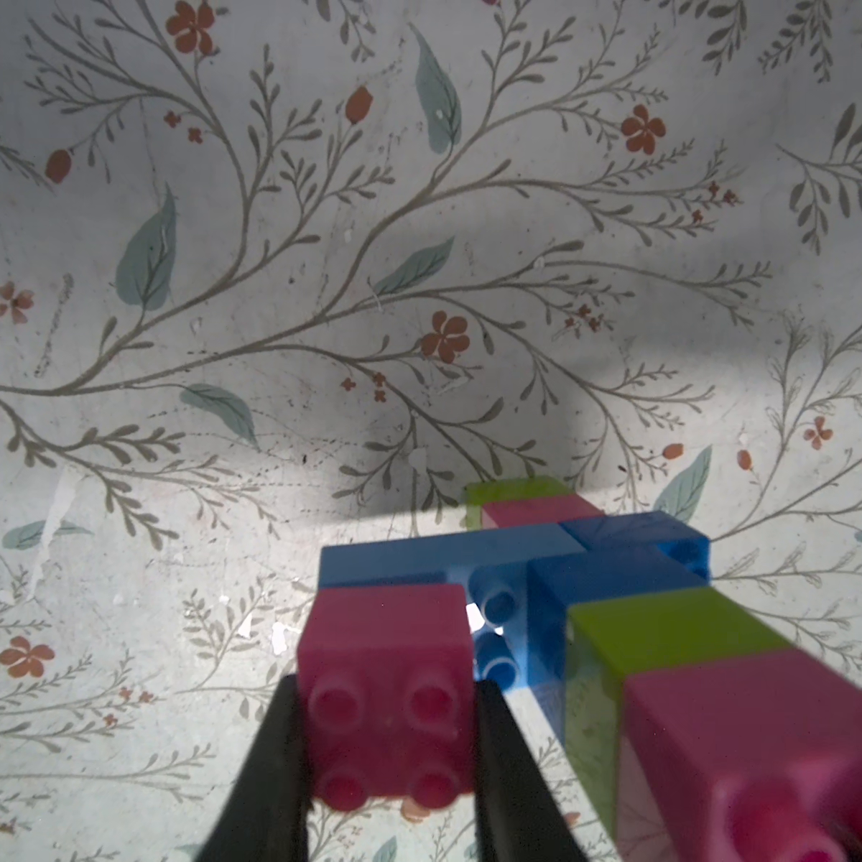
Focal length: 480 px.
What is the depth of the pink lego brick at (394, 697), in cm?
8.1
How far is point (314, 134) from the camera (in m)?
0.143
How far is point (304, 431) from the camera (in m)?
0.156
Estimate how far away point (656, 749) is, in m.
0.068
